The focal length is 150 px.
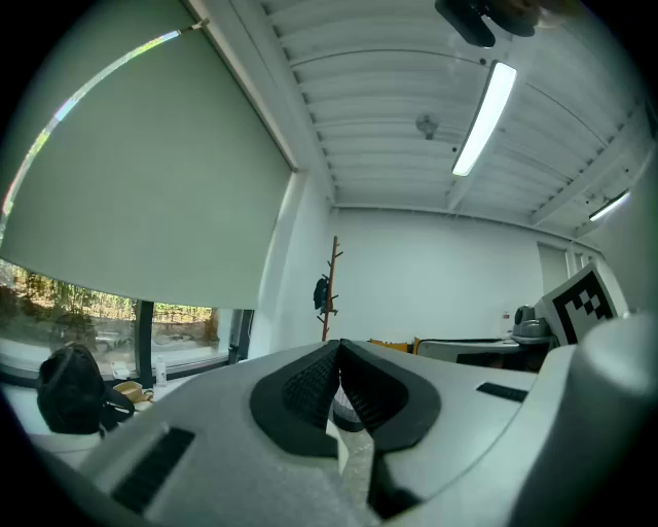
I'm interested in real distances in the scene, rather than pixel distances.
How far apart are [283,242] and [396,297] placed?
1.652 metres

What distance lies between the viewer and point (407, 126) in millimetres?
1227

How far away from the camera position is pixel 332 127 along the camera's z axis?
141.1 centimetres

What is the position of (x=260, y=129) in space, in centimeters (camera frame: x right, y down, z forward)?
(-66.3, -121.3, 105.4)

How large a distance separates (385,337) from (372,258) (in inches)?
44.88

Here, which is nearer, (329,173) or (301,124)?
(301,124)

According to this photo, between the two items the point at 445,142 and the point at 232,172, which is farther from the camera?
the point at 445,142

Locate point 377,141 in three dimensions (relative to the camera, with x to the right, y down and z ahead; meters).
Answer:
(0.503, -1.436, 1.505)

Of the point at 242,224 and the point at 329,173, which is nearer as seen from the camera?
the point at 242,224

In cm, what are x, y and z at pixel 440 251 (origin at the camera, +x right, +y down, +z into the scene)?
(162.6, -19.6, 212.0)

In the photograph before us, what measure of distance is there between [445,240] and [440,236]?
0.344 feet

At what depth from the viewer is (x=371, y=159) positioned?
1.773 metres

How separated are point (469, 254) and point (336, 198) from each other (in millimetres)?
2387

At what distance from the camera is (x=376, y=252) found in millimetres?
2315

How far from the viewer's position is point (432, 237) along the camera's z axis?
220.2 cm

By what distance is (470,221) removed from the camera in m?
2.130

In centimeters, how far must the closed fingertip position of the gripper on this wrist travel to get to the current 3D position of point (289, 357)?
4.4

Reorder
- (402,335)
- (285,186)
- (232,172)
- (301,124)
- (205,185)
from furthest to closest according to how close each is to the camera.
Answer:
(402,335)
(285,186)
(301,124)
(232,172)
(205,185)

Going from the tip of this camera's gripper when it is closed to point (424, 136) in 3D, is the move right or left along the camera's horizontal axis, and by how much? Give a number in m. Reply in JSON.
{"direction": "right", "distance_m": 0.976}

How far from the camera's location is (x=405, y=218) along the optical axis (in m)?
2.370

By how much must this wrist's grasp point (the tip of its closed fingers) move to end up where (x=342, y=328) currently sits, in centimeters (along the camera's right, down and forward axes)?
(10.9, 86.3, 200.0)

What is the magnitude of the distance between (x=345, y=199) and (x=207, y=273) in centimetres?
229.6

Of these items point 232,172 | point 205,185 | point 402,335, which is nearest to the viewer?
point 205,185

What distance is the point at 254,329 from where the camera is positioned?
1.314 m

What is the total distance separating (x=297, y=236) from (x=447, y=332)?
93.02 inches

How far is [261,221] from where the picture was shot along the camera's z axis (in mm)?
1330

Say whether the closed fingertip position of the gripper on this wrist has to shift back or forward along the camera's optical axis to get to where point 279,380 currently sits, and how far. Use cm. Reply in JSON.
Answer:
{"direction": "back", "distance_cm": 5.0}
